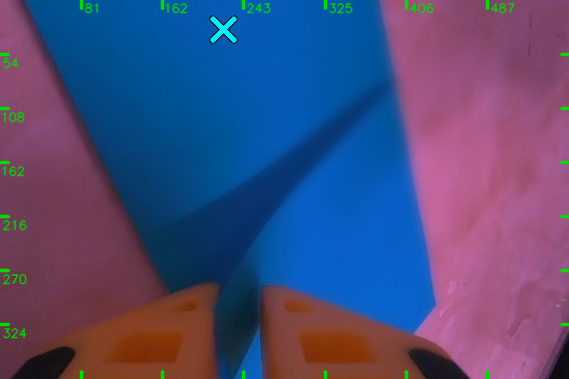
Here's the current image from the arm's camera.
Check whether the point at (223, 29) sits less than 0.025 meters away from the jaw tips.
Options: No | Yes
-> No
